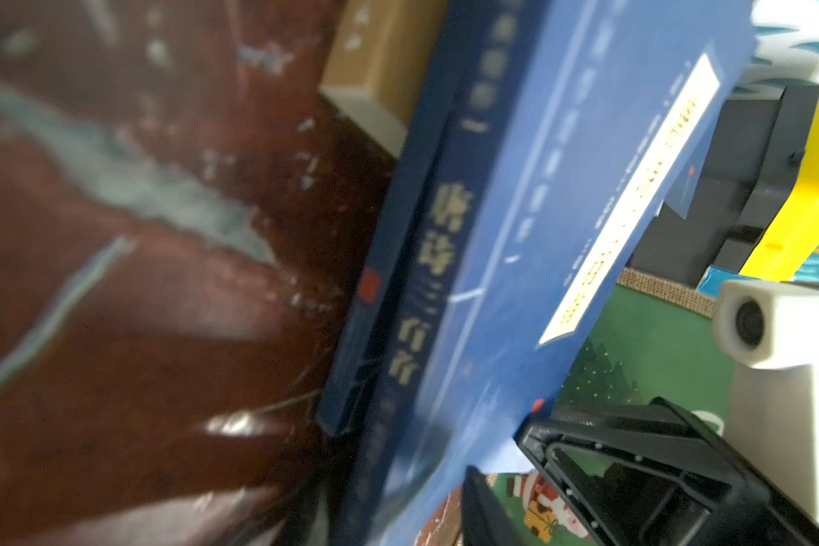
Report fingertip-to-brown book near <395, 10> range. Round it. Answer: 10 cm
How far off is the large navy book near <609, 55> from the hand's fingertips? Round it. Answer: 10 cm
